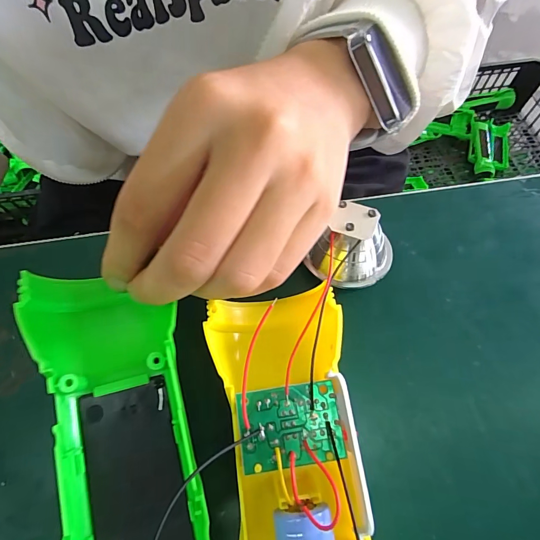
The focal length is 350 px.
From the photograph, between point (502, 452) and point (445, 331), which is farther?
point (445, 331)

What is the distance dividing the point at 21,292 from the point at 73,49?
0.140 m

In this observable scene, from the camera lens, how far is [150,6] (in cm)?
18.4

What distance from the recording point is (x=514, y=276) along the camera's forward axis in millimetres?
174

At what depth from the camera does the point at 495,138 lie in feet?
3.225

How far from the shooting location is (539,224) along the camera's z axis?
18.8 centimetres

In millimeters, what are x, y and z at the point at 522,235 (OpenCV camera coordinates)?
(131, -18, 184)

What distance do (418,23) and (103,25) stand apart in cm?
16.2

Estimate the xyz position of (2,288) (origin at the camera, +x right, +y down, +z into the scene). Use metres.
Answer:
(-0.124, 0.009, 0.164)

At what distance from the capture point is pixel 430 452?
0.467 ft

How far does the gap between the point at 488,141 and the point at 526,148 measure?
0.414ft

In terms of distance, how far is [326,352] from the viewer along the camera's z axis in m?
0.134

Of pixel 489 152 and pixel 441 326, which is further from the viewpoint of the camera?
pixel 489 152

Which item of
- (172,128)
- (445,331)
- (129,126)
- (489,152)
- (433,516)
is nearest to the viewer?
(172,128)

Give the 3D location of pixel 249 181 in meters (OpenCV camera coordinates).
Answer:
(-0.006, -0.026, 0.105)

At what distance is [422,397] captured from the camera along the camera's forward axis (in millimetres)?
151

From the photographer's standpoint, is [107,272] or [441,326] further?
[441,326]

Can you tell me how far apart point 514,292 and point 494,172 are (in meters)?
0.911

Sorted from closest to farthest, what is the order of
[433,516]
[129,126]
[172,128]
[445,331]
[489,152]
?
[172,128] → [433,516] → [445,331] → [129,126] → [489,152]

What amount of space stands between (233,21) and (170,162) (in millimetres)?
146

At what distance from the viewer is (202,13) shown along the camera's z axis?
0.196m

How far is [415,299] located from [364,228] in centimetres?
4.7

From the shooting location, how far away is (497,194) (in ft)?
0.632
